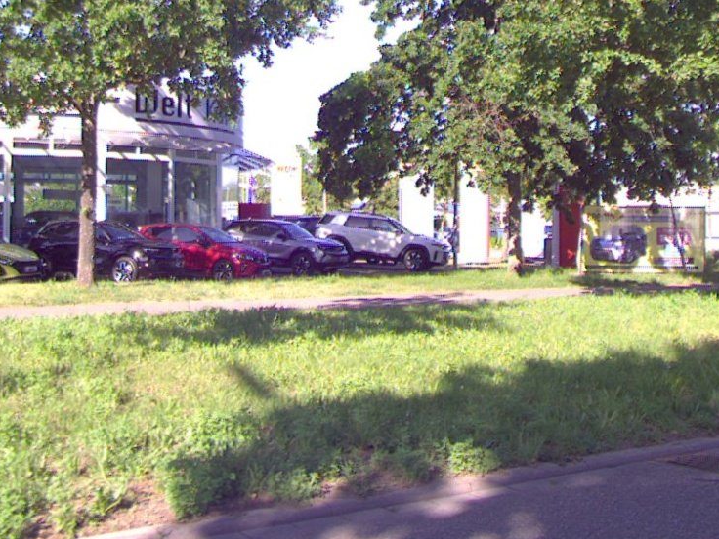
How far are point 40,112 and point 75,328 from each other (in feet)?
37.6

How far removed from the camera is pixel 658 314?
14464 mm

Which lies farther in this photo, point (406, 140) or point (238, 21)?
point (406, 140)

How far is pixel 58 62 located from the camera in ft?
51.8

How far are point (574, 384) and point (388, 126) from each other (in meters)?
15.0

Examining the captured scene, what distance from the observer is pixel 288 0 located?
1791 cm

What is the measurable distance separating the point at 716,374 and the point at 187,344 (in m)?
5.29

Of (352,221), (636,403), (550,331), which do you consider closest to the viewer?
(636,403)

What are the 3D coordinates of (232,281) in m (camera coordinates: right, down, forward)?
(-2.79, 0.25, 20.84)

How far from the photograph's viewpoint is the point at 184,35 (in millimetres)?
16523

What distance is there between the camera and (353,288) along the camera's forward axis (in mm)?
19503

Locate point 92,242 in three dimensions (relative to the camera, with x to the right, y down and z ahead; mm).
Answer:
(-5357, -507, 18896)

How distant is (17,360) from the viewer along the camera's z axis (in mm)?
9209

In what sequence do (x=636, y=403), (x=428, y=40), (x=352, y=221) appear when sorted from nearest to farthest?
(x=636, y=403)
(x=428, y=40)
(x=352, y=221)

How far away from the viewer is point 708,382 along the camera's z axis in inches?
342

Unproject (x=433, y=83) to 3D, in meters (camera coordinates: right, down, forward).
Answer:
(1.68, -4.12, 22.11)

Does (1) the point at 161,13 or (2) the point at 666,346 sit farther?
(1) the point at 161,13

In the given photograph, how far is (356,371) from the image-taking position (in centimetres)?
840

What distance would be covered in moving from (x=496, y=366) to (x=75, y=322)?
532 cm

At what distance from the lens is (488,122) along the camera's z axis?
74.9 feet

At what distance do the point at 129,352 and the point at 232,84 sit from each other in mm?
8586

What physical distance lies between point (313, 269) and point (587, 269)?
22.9 feet

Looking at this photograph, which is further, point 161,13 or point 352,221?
point 352,221
